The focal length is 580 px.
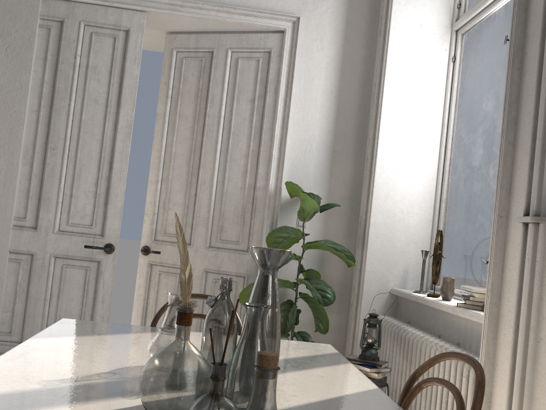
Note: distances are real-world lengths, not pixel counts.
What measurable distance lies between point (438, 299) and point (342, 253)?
0.74m

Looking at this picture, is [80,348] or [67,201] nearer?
[80,348]

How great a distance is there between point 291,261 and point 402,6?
6.73 ft

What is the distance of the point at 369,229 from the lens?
162 inches

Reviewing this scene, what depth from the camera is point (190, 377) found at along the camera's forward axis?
1.16 m

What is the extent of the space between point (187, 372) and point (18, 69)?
3.78m

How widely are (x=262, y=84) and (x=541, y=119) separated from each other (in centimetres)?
273

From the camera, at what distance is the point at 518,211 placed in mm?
2185

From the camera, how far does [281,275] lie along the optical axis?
4.40 metres

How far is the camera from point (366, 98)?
455 cm

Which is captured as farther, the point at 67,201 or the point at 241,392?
the point at 67,201

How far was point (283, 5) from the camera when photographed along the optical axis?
451 centimetres

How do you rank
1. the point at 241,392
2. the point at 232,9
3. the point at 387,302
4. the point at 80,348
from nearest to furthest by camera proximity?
the point at 241,392 < the point at 80,348 < the point at 387,302 < the point at 232,9

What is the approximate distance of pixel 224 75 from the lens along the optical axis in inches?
182

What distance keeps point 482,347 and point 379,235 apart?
73.2 inches

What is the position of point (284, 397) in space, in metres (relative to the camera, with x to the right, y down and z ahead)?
(0.03, 0.50, 1.50)

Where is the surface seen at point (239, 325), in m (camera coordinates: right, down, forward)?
(-0.14, 0.51, 2.41)

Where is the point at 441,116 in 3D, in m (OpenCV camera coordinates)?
(1.23, -0.64, 4.23)

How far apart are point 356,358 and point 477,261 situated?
1.02 m

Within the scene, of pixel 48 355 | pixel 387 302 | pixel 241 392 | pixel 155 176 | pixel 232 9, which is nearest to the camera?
pixel 241 392

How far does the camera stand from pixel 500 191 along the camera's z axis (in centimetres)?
226

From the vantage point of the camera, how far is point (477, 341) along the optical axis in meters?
2.94

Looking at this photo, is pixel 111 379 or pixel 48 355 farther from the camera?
pixel 48 355
